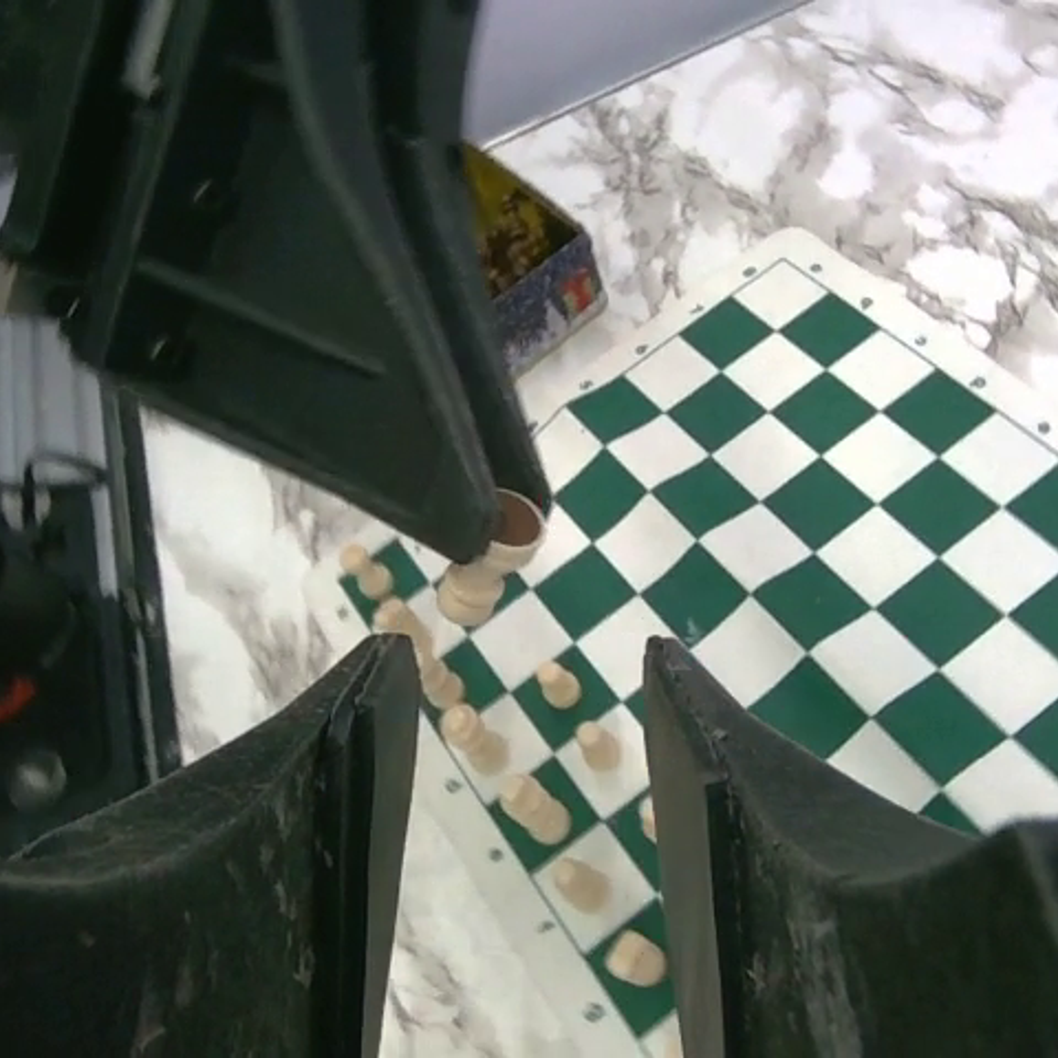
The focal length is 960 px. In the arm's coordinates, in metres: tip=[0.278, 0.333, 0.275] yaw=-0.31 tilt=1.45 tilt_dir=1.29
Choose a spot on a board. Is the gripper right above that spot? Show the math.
Board: at (856, 474)
Going straight down, the gripper lands at: (707, 946)
Gap right in the picture ≈ 0.087 m
Gap up in the picture ≈ 0.199 m
Picture right, in the arm's axes = (cos(yaw), sin(yaw)) = (cos(-0.31), sin(-0.31)) = (0.952, -0.305)
Picture up, in the arm's axes = (-sin(yaw), cos(yaw)) = (0.305, 0.952)
Move = gap right × picture right + gap up × picture up = 0.087 × (0.952, -0.305) + 0.199 × (0.305, 0.952) = (0.144, 0.163) m
New position = tip + move = (0.278, 0.333) + (0.144, 0.163) = (0.422, 0.496) m
Distance to move = √(0.144² + 0.163²) = 0.217 m
Lined up (within 0.02 m)? 0.217 ≥ 0.02, so no
